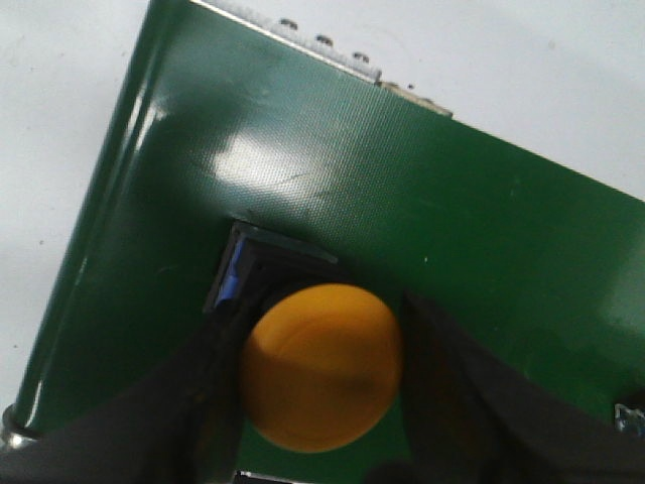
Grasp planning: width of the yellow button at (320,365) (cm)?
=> 3.7 cm.
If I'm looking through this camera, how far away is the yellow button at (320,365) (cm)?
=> 10.9 cm.
